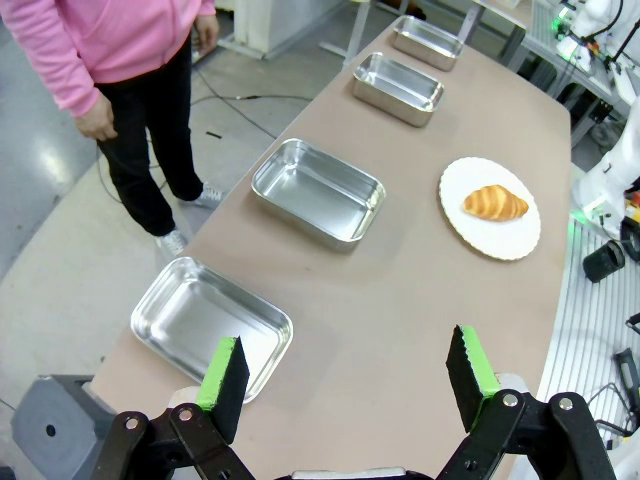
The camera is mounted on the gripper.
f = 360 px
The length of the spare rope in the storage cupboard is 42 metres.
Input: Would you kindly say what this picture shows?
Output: It shows a tan table with metal trays and a plated croissant-shaped item, with a person standing nearby and a black and green gripper in the foreground.
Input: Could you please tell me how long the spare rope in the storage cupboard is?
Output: The spare rope is 42 metres long.
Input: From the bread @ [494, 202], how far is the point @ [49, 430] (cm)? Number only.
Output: 119.6
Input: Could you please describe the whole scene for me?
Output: A long tan table holds a row of four silver metal trays and a white plate with a croissant-shaped item on it. A person in a pink top and dark trousers stands beside the table, and black gripper fingers with green edges reach in from the bottom. Other equipment, including white robot-like machinery, can be seen on the right.
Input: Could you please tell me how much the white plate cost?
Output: Sorry, the photo can't show that.
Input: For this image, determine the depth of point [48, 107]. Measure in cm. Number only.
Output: 174.0
